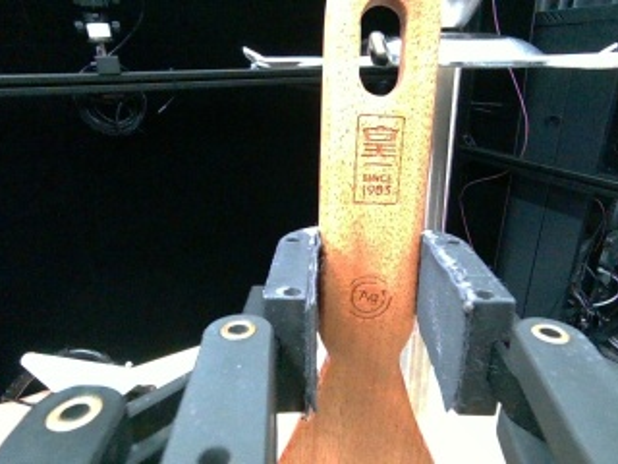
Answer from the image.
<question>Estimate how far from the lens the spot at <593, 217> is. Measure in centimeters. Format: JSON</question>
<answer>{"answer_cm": 141.8}</answer>
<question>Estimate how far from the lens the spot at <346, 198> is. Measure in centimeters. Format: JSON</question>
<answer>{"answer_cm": 10.2}</answer>
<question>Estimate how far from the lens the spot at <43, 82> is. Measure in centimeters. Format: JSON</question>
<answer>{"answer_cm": 79.0}</answer>
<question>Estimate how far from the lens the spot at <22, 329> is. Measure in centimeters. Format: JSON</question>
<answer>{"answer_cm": 97.2}</answer>
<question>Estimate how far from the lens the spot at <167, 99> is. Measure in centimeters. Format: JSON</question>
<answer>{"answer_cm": 95.2}</answer>
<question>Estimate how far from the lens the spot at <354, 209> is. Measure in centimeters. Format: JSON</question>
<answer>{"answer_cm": 10.3}</answer>
